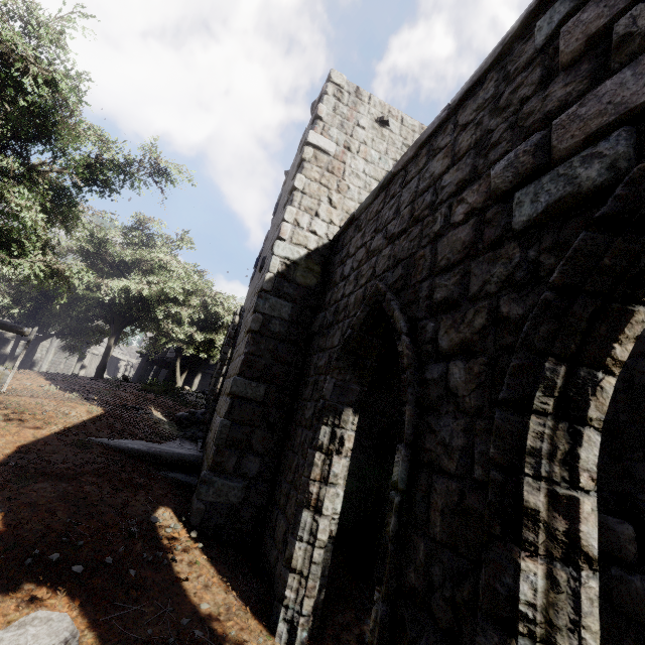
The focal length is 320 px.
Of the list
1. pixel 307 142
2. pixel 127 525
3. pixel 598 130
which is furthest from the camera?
pixel 307 142

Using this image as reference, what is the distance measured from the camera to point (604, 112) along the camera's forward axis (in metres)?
1.86

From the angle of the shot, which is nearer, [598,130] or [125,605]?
[598,130]

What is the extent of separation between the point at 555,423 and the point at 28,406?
9.00 metres

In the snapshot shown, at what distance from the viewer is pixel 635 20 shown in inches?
72.7

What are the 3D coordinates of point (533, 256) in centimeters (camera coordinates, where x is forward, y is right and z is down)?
(205, 135, -42)

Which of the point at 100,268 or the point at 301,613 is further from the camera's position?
the point at 100,268

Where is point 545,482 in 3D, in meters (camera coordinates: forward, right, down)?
(1.62, 1.12, 0.80)

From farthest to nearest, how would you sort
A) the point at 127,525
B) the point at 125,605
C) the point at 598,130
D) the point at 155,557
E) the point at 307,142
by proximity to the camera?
1. the point at 307,142
2. the point at 127,525
3. the point at 155,557
4. the point at 125,605
5. the point at 598,130

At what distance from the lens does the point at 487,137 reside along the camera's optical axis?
9.61 feet

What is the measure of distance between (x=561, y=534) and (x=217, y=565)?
15.2 ft

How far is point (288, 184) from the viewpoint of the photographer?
30.8 feet

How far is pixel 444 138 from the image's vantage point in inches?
145

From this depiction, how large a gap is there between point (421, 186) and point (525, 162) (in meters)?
1.67

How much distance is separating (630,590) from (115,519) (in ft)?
19.8

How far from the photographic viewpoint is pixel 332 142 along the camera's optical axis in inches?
300

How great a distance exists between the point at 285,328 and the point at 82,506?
4057mm

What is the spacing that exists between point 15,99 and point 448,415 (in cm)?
734

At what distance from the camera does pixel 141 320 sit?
60.6ft

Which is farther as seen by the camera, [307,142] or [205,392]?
[205,392]

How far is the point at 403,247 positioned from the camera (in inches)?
149

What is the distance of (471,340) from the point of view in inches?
91.7

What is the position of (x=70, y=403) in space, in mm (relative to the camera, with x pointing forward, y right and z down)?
(7840, -6137, 1972)
